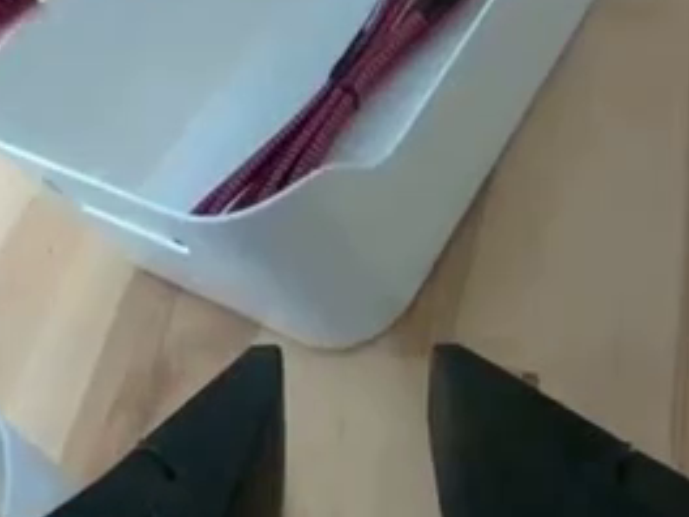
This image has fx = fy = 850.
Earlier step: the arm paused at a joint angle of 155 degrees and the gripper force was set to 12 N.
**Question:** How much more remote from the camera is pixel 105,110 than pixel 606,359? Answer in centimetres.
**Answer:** roughly 6.5 centimeters

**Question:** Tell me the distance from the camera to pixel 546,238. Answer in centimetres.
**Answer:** roughly 25.6 centimeters

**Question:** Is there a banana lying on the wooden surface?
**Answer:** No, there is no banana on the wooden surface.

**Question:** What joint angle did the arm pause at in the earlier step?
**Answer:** The arm paused at a joint angle of 155 degrees.

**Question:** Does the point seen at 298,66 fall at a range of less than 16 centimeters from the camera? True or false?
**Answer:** false

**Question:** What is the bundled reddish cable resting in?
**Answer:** A white plastic bin

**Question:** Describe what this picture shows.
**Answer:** A white plastic bin holding a bundle of dark red braided cable sits on a light wooden surface, with two black gripper fingers in the foreground.

